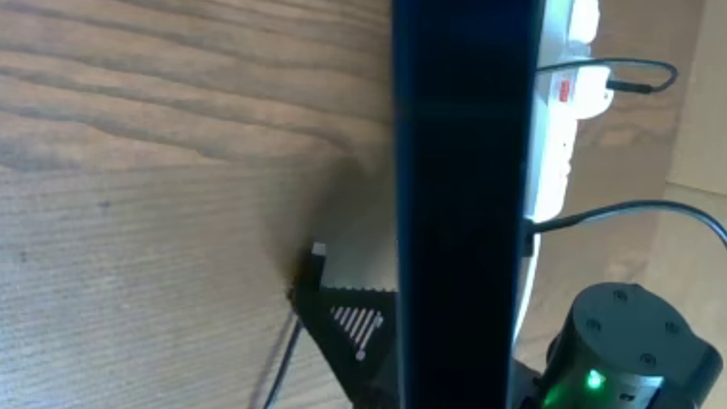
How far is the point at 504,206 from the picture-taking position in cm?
5.0

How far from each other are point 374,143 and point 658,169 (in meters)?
0.596

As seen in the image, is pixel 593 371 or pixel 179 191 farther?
pixel 179 191

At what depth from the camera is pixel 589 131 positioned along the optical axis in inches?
25.61

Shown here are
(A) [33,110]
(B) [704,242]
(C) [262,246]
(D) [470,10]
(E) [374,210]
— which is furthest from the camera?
(B) [704,242]

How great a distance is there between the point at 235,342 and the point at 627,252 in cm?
64.1

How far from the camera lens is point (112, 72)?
0.292 meters

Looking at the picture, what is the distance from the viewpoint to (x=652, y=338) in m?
0.261

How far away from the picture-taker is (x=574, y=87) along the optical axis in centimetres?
50.0

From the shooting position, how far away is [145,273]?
0.326 metres

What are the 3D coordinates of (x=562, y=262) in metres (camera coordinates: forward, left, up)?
(0.683, -0.226, -0.065)

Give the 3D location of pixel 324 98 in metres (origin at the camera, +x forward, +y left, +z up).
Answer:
(0.380, 0.022, 0.062)

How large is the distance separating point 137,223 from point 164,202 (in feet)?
0.053

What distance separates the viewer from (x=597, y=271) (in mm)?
765

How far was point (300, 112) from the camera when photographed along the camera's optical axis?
37.1 centimetres

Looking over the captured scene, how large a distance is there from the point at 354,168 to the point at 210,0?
0.457ft

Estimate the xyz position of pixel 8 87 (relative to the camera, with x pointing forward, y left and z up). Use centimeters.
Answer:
(26.6, 13.6, 4.5)

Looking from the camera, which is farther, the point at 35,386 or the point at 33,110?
the point at 35,386

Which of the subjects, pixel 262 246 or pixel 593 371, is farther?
pixel 262 246

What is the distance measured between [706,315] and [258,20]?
0.813m

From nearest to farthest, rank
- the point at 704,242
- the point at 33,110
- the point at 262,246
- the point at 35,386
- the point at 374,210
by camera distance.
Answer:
the point at 33,110 < the point at 35,386 < the point at 262,246 < the point at 374,210 < the point at 704,242

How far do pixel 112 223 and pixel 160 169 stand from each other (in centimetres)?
3.3

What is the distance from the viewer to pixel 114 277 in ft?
1.034
